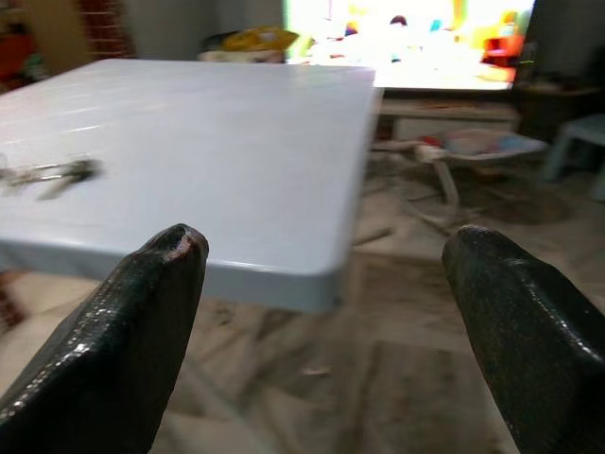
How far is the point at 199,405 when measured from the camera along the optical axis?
961 millimetres

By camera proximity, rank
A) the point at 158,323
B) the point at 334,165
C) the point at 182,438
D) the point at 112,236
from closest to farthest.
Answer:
the point at 158,323 < the point at 112,236 < the point at 334,165 < the point at 182,438

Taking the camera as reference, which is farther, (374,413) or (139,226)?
(374,413)

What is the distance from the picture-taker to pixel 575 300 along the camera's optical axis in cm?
6.5

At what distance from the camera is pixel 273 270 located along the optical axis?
30.9 cm

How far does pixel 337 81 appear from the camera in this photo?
844mm

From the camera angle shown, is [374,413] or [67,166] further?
[374,413]

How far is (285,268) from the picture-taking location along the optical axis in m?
0.311

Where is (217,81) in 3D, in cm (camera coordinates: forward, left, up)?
(87.0, 18.9, 31.2)

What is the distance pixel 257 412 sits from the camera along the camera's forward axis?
0.934 metres

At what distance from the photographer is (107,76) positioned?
3.077 feet

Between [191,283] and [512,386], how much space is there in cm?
7.0

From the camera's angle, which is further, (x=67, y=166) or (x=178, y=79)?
(x=178, y=79)

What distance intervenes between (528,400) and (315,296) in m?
0.234

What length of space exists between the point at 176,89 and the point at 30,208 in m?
0.501

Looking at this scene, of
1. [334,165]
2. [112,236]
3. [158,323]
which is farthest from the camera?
[334,165]

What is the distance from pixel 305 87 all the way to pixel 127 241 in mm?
585

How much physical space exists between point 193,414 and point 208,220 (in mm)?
761

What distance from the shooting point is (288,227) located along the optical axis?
36.3 cm

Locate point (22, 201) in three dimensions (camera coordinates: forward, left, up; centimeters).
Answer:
(43.0, 31.3, 1.9)

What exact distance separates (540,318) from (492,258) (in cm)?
1.8

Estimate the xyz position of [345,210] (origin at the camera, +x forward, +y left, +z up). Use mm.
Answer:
(385, -44, 9)

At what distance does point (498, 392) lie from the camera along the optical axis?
0.077 meters
